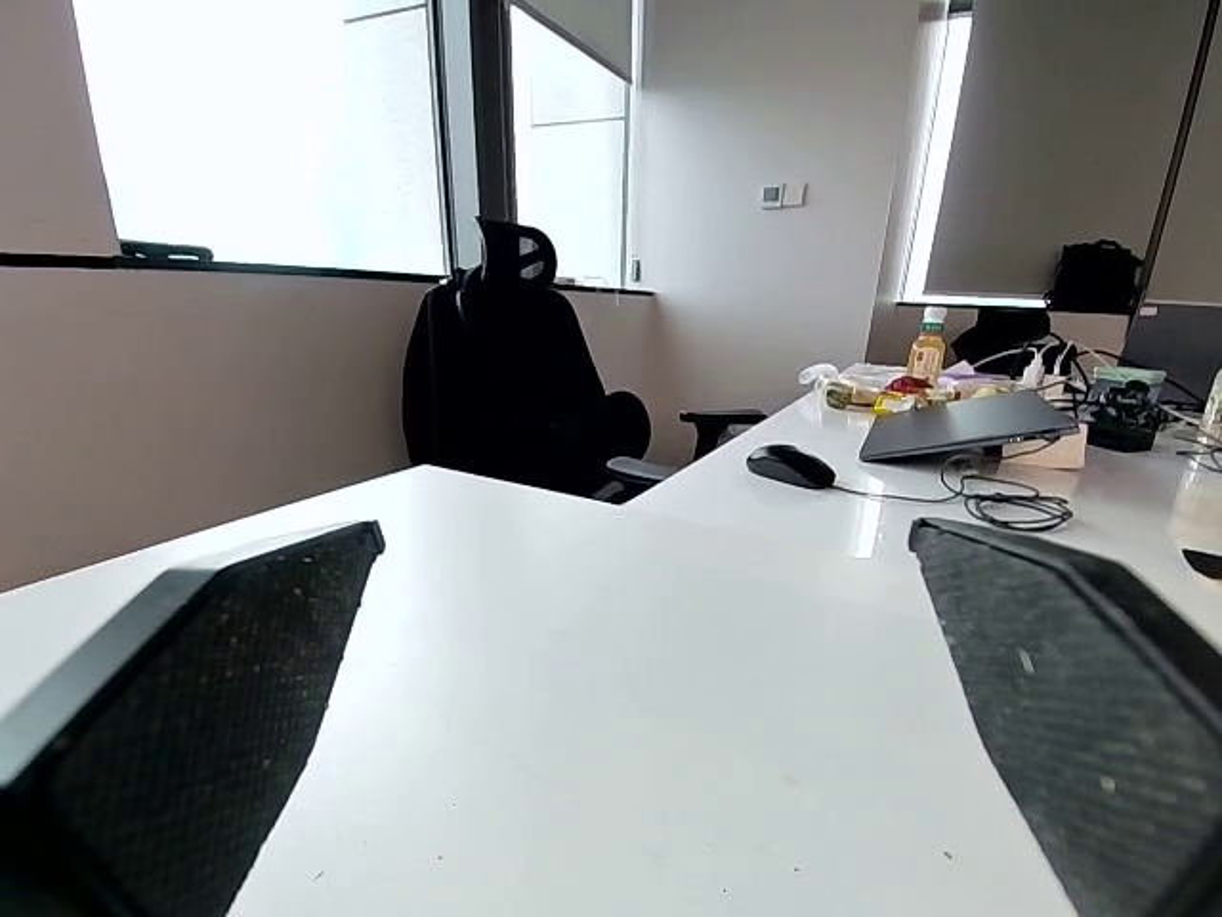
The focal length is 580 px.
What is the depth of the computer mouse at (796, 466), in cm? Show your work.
True size ~ 9.8 cm
Edge pixels: (751, 453), (835, 478)
Size in pixels = sqrt((835 - 751)**2 + (478 - 453)**2) = 88 px
Depth = focal length * true size / size in pixels = 580 * 9.8 / 88 = 64.6 cm
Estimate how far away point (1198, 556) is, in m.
0.494
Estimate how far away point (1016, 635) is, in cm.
7.0
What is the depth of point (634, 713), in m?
0.281
